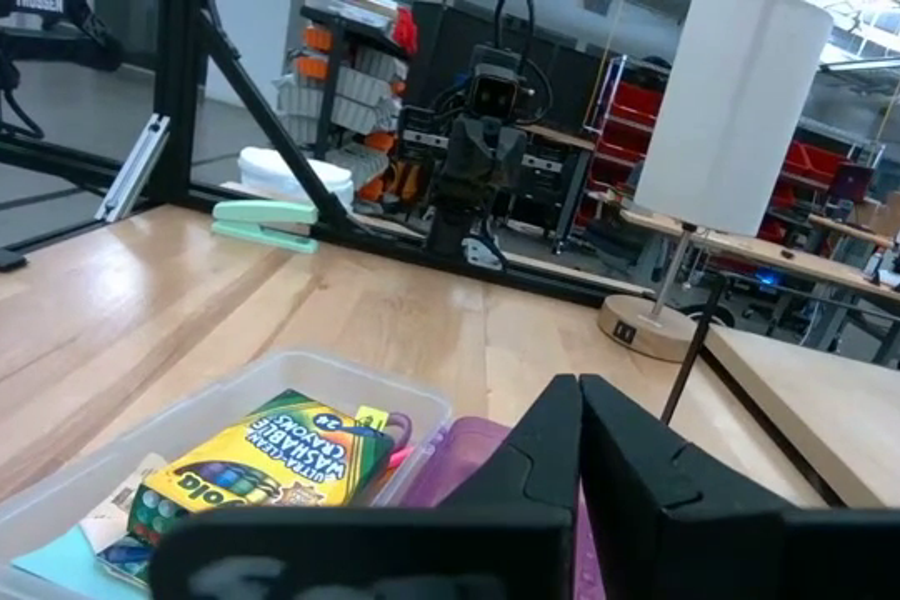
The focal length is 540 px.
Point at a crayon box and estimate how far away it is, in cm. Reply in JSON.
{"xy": [299, 455], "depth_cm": 27.1}
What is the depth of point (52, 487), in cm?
23.5
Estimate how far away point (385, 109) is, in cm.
266.4
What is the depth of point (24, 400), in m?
0.32
